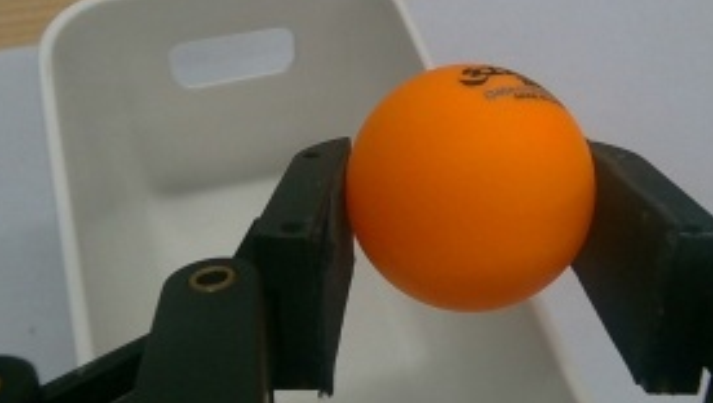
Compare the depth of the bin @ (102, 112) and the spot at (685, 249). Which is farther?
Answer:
bin @ (102, 112)
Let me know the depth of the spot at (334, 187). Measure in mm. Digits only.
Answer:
91
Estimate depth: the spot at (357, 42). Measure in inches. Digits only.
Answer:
7.4
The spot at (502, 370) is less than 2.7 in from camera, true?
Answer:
No.
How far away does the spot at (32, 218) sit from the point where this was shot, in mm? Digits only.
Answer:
231
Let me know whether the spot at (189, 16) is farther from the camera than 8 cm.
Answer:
Yes.
